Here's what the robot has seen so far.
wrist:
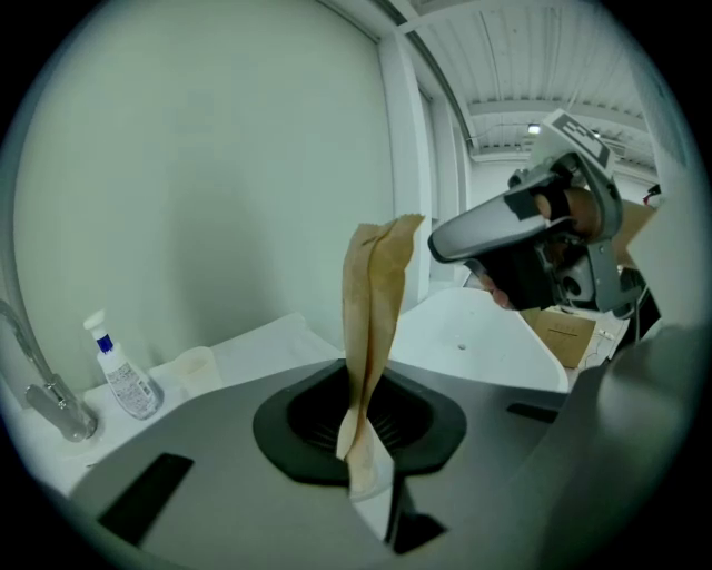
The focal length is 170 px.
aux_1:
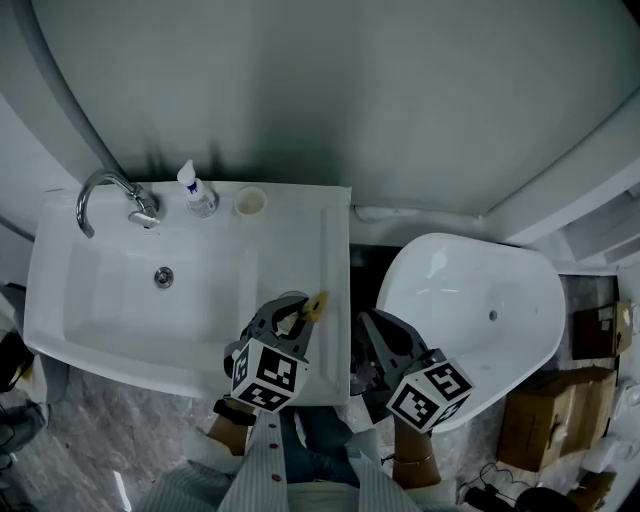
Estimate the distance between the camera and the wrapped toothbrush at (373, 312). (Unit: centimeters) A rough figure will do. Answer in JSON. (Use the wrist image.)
{"value_cm": 8}
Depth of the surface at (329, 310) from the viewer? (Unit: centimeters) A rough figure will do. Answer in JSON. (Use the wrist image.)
{"value_cm": 64}
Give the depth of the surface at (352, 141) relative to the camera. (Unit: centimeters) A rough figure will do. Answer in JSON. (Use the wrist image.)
{"value_cm": 58}
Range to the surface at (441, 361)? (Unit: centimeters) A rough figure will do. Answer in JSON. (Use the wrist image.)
{"value_cm": 57}
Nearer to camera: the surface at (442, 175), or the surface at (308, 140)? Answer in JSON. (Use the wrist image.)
{"value": "surface at (308, 140)"}
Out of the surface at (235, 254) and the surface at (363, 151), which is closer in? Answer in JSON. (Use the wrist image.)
{"value": "surface at (235, 254)"}
